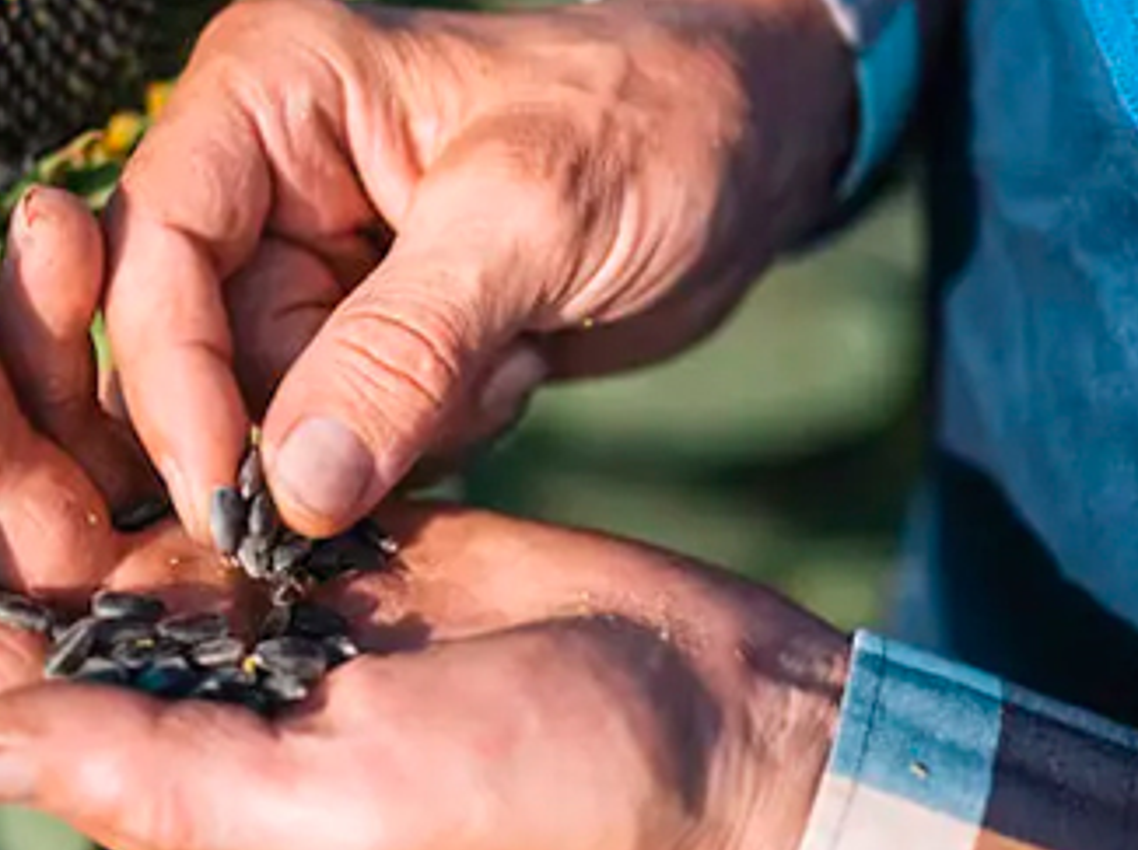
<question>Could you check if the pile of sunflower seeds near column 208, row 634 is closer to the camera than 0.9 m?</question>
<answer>yes</answer>
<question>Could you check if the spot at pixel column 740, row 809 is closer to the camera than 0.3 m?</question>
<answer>no</answer>
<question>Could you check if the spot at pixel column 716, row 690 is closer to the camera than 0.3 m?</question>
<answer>no</answer>
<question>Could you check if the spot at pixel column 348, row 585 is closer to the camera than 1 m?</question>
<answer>yes</answer>
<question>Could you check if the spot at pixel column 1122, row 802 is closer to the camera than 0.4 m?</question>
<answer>no</answer>
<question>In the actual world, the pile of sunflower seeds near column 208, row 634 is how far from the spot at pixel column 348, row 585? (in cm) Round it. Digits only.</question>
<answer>3</answer>
